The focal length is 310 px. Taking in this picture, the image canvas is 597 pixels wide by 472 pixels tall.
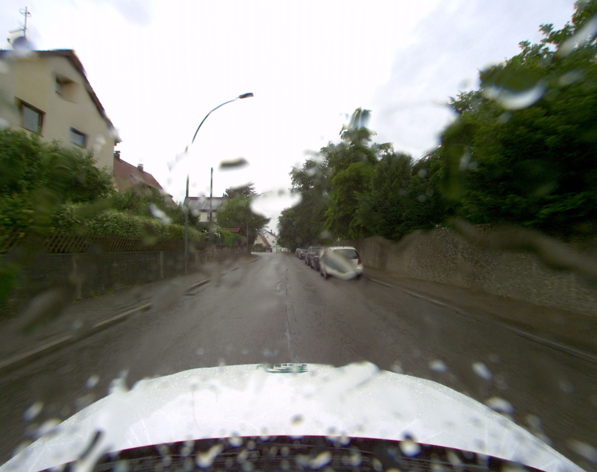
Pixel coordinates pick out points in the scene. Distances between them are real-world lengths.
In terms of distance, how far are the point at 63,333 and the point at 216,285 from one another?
7.89 m

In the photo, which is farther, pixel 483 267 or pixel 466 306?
pixel 483 267

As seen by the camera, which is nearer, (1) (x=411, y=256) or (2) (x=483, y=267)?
(2) (x=483, y=267)

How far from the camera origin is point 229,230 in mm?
41765

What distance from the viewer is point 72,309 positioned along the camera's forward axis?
6.94 meters

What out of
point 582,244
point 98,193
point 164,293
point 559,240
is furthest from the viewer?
point 98,193

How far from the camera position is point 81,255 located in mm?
8471

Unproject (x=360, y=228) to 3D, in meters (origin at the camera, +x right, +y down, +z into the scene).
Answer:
(5.74, -0.69, 30.39)

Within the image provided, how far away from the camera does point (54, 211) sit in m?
7.89

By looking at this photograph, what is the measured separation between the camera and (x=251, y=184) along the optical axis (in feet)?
257

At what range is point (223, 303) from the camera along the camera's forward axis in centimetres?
845

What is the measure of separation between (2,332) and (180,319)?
2.98 metres

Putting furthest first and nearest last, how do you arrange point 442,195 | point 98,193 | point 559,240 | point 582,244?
point 442,195
point 98,193
point 559,240
point 582,244

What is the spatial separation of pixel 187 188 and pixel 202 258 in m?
6.07

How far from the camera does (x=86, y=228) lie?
29.4 ft

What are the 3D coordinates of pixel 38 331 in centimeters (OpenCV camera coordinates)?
(-459, 166, 516)

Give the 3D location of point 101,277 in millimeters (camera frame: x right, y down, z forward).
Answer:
(-6150, 1262, 9265)

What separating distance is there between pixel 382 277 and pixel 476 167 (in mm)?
7802

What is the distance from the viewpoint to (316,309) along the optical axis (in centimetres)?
772

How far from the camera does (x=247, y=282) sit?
44.3 feet

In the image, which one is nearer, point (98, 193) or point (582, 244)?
point (582, 244)

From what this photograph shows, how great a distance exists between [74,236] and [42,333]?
4.08 metres

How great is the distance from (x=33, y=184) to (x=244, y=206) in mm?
42591
